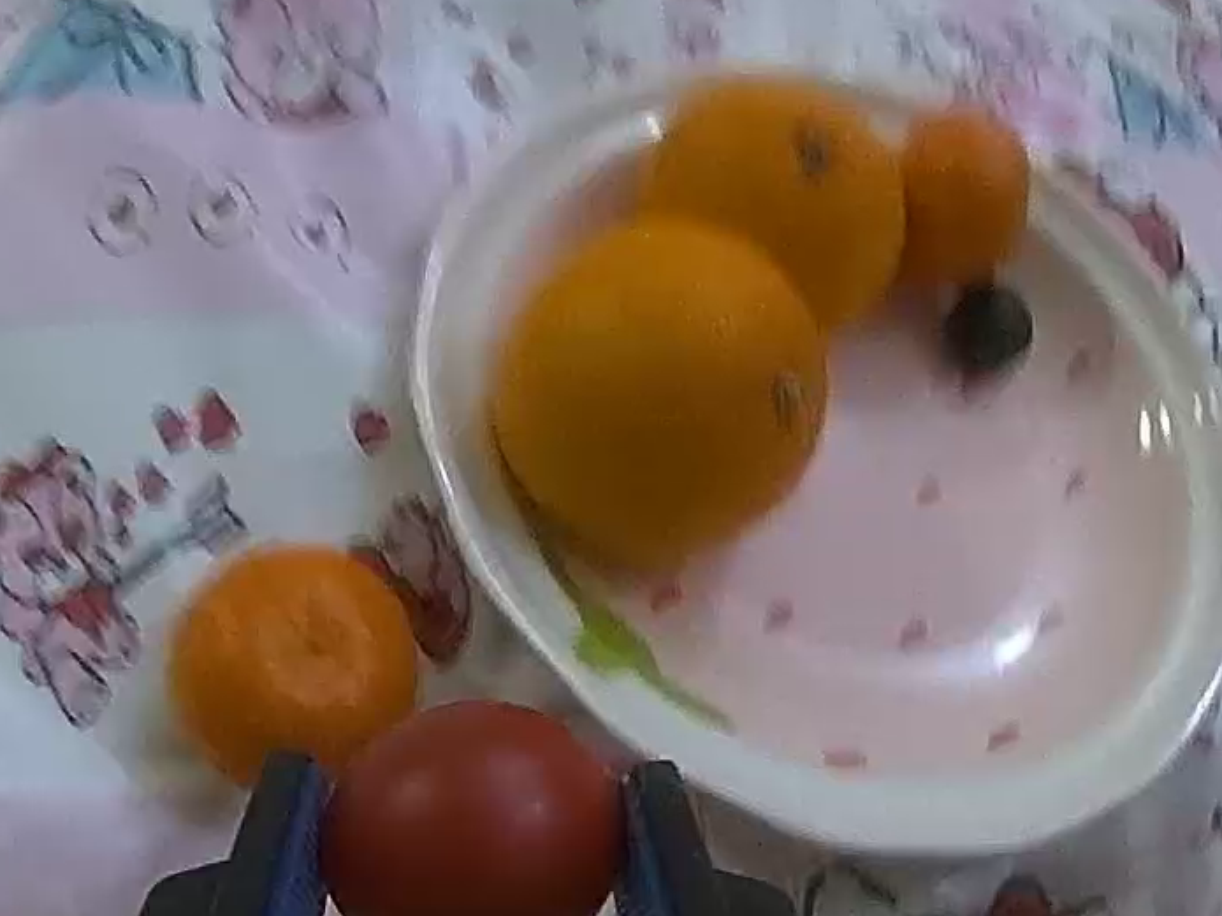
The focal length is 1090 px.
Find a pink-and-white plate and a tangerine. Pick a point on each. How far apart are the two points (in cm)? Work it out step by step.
Pink-and-white plate: pixel (981, 628), depth ~ 22.2 cm
Tangerine: pixel (298, 651), depth ~ 17.5 cm
Offset in the image plane ~ 14.3 cm
Depth offset = 22.2 - 17.5 = 4.7 cm
Distance = sqrt(offset in the image plane**2 + depth offset**2) = sqrt(14.3**2 + 4.7**2) = 15.1 cm
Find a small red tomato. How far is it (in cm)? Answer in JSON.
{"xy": [473, 834], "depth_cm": 10.3}
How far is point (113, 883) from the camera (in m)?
0.177
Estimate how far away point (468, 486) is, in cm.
19.9
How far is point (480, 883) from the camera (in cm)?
10.2
